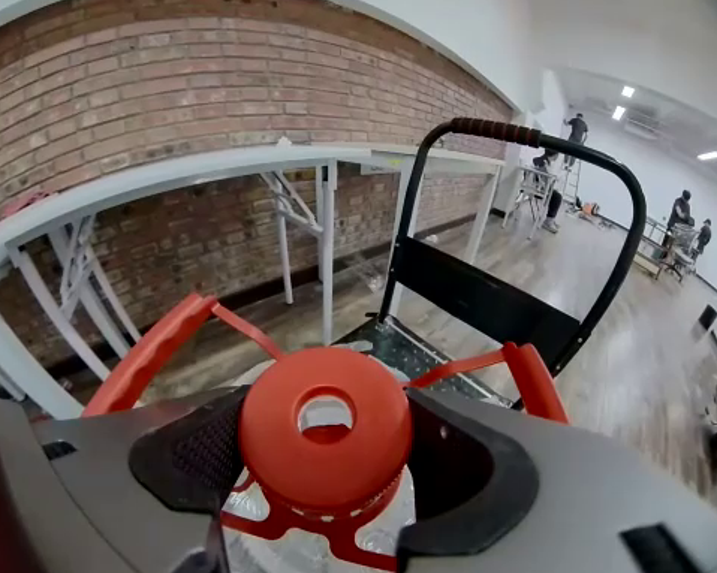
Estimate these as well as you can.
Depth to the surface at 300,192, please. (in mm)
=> 987 millimeters.
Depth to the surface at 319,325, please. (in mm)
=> 1015 millimeters.
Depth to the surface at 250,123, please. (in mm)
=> 686 millimeters.
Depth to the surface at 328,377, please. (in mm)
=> 78 millimeters.
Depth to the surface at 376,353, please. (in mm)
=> 684 millimeters.
